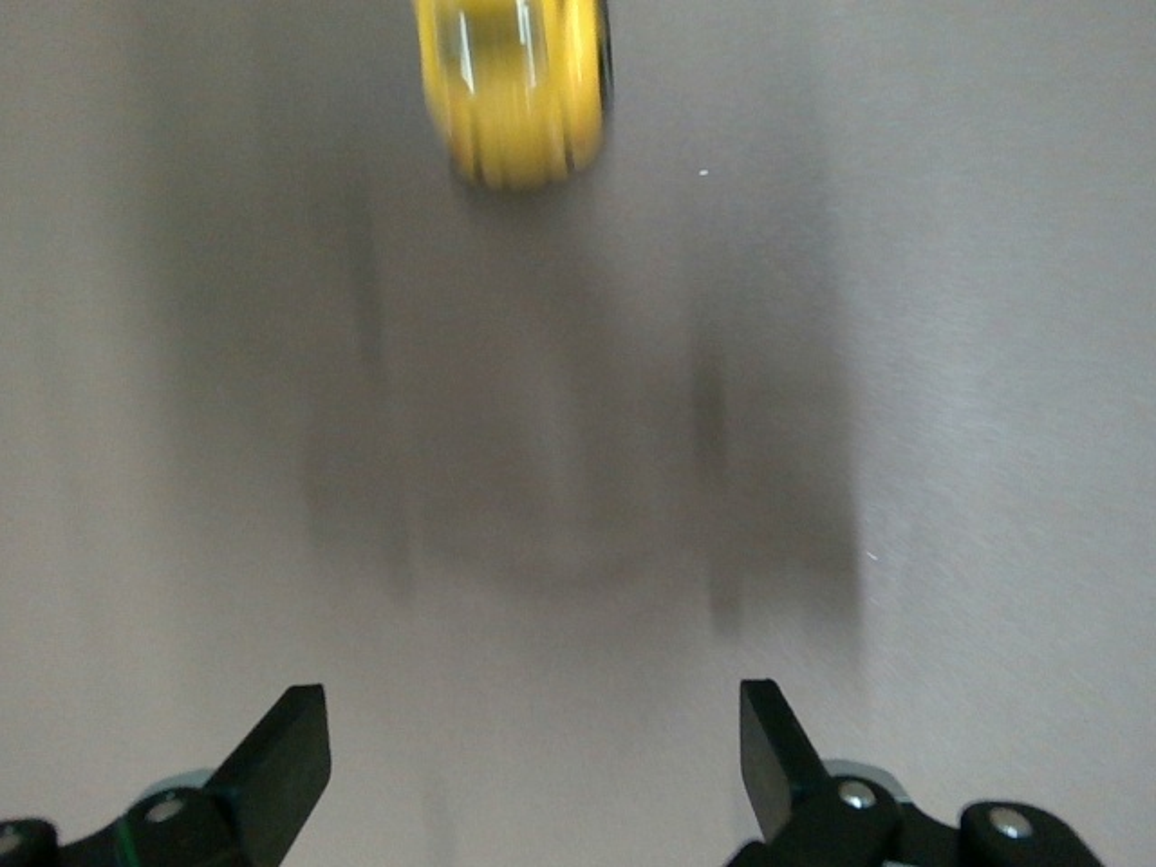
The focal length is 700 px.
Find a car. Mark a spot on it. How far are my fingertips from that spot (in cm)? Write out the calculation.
Where the fingertips would meet: at (536, 690), depth: about 16.4 cm
Car: at (515, 71), depth: about 16.3 cm
Forward = object depth - fingertip depth = 16.3 - 16.4 = -0.1 cm
Right of the fingertips: about -0.5 cm
Down from the fingertips: about -14.5 cm
Straight-line distance = sqrt(forward^2 + right^2 + down^2) = sqrt((-0.1)^2 + (-0.5)^2 + (-14.5)^2) = 14.5 cm
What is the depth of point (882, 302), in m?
0.163
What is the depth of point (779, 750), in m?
0.119
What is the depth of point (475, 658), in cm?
19.5
